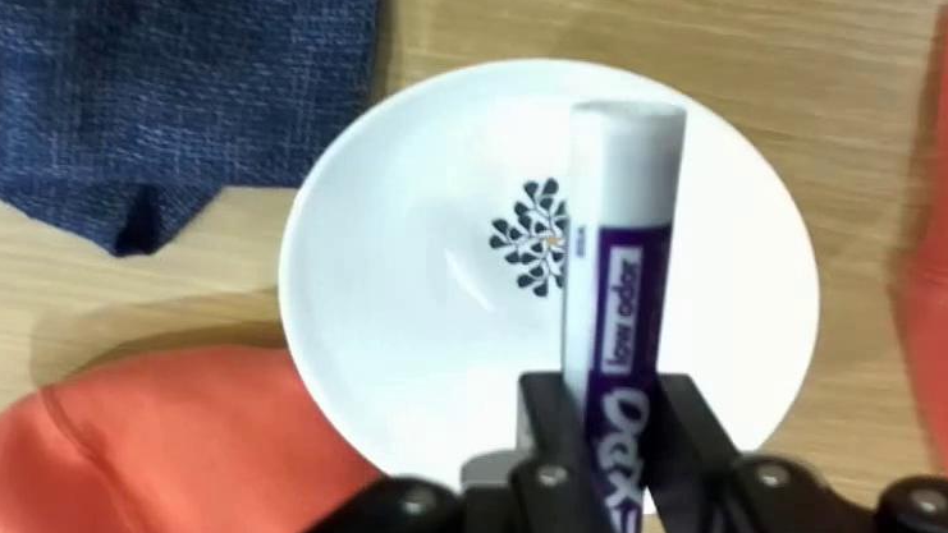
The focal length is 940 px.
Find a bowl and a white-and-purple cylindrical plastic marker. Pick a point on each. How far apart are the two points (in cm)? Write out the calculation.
Bowl: at (429, 216), depth ≈ 30.6 cm
White-and-purple cylindrical plastic marker: at (622, 133), depth ≈ 14.1 cm
Offset across the image ≈ 3.1 cm
Depth offset = 30.6 - 14.1 = 16.5 cm
Total distance = √(offset across the image² + depth offset²) = √(3.1² + 16.5²) = 16.8 cm
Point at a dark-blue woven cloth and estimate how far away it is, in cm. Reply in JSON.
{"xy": [82, 31], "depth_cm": 28.0}
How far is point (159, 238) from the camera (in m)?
0.339
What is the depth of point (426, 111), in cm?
25.9
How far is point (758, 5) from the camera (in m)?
0.271
